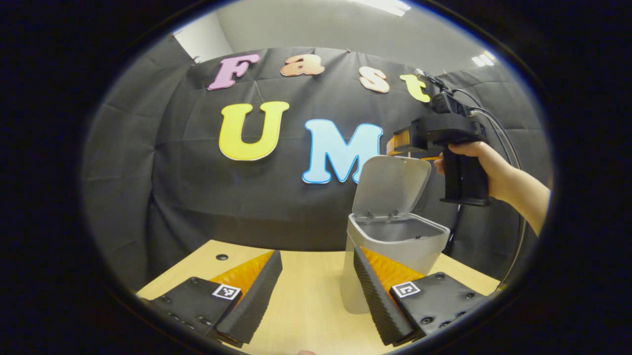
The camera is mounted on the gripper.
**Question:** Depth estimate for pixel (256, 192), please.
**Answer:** Approx. 27.1 inches.

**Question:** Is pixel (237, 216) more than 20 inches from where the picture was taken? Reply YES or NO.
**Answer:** YES.

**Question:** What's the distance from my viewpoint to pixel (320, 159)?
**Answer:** Approx. 27.6 inches.

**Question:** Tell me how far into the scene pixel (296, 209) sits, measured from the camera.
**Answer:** Approx. 27.9 inches.

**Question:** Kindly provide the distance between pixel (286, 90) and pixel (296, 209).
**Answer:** Approx. 26.8 inches.

